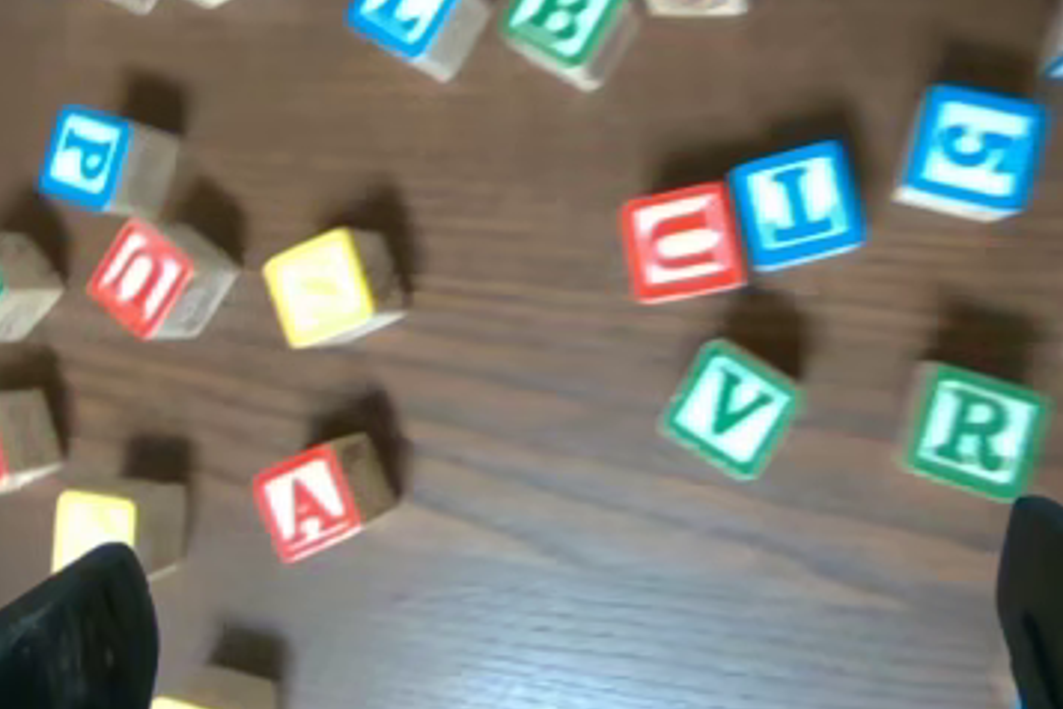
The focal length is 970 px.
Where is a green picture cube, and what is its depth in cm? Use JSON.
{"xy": [978, 418], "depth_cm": 25.7}
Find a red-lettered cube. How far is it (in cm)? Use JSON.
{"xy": [680, 224], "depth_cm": 27.9}
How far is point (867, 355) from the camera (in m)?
0.293
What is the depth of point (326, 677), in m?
0.329
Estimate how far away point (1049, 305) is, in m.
0.281
